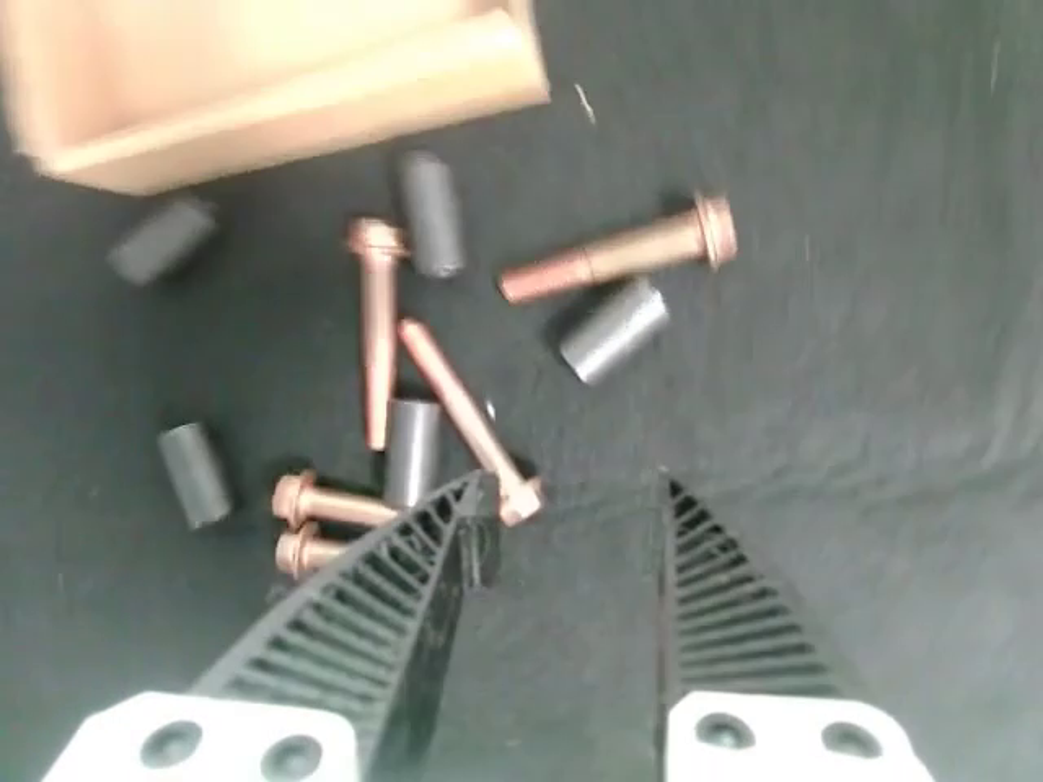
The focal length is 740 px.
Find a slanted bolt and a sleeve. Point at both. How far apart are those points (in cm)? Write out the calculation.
Slanted bolt: pixel (460, 409), depth ~ 25.6 cm
Sleeve: pixel (411, 448), depth ~ 25.3 cm
Difference across the image ~ 2.1 cm
Depth difference = 25.6 - 25.3 = 0.3 cm
Straight-line distance = sqrt(difference across the image**2 + depth difference**2) = sqrt(2.1**2 + 0.3**2) = 2.1 cm
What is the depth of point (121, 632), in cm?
29.8
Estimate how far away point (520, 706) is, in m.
0.258
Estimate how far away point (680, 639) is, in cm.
8.9
